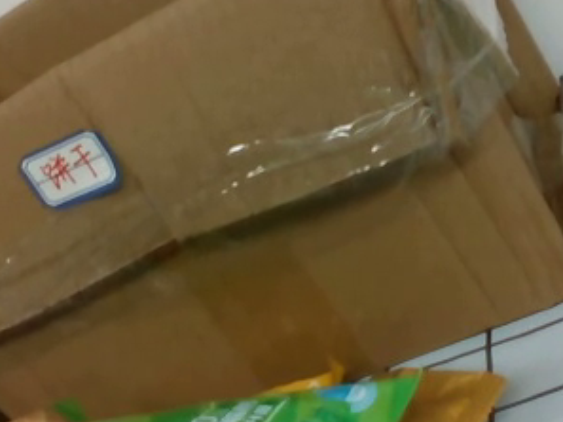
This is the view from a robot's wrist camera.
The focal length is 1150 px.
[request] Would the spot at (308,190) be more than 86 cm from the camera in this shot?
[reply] No.
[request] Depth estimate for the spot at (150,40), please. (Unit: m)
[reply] 0.40
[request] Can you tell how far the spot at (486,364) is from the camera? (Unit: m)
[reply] 0.46
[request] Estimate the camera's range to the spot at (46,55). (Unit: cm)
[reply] 60
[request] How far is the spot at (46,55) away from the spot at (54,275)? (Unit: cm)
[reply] 17
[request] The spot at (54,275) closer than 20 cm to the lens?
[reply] No.
